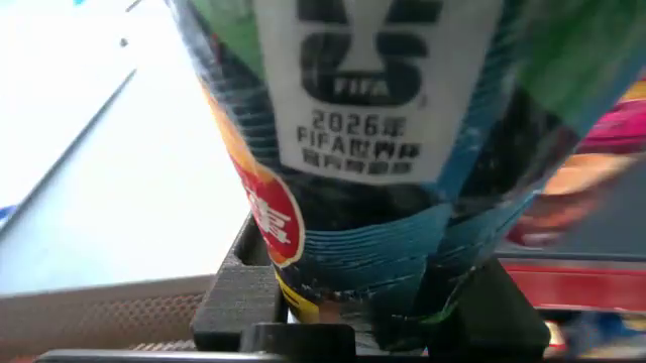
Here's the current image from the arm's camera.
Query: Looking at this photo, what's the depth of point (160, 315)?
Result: I'd estimate 34.2 cm.
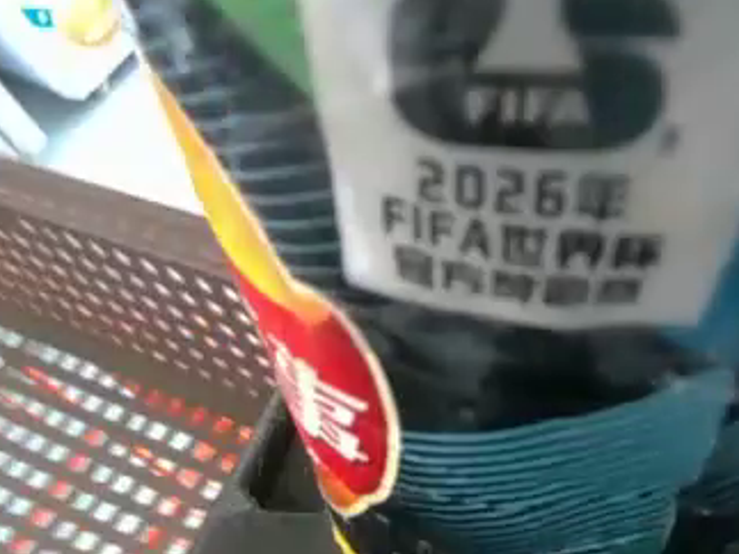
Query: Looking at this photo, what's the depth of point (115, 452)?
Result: I'd estimate 28.1 cm.
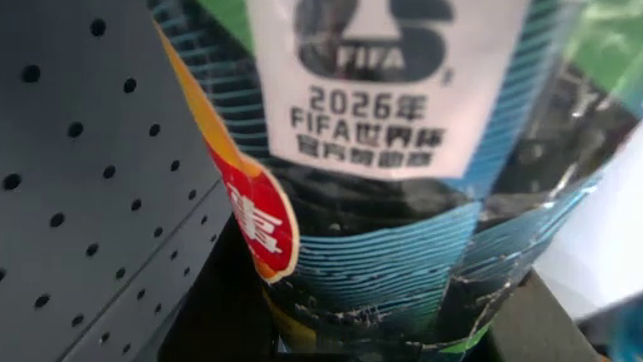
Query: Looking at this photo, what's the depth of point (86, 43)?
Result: I'd estimate 12.6 cm.
